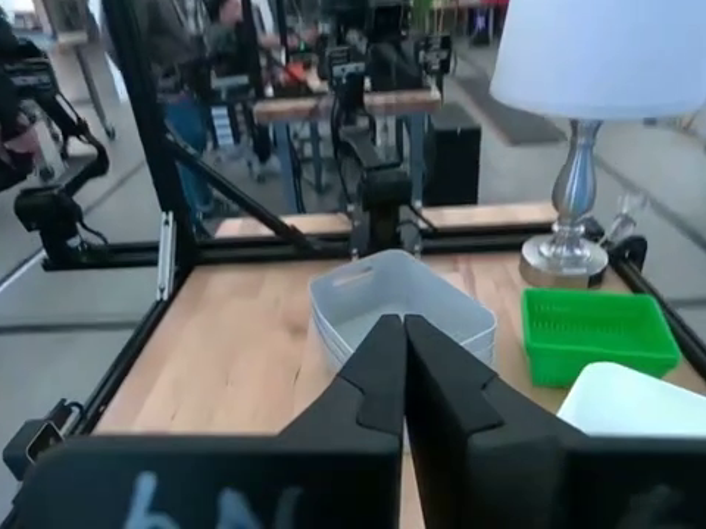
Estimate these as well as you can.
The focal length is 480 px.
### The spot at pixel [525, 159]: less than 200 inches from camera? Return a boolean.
True

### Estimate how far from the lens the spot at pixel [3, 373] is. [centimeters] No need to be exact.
194

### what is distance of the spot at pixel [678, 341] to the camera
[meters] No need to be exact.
0.58

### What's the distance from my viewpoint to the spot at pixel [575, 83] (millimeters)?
524

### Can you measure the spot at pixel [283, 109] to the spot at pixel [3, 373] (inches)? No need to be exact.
62

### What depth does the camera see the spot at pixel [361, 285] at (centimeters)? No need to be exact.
62

